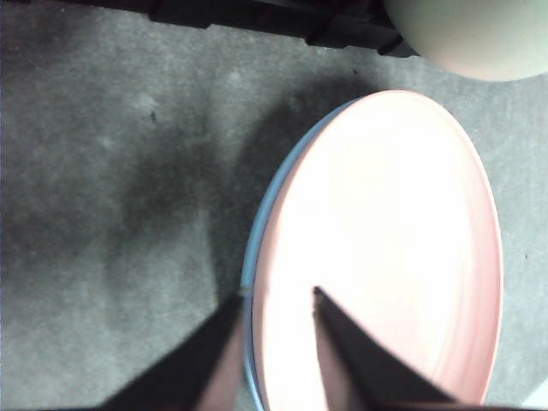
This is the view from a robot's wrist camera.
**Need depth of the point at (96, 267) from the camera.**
140 mm.

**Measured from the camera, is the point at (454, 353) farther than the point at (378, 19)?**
Yes.

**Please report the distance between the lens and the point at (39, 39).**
131 mm.

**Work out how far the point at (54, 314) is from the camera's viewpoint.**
132 mm.

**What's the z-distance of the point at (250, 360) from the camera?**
132 mm.

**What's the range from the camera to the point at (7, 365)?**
124 mm.

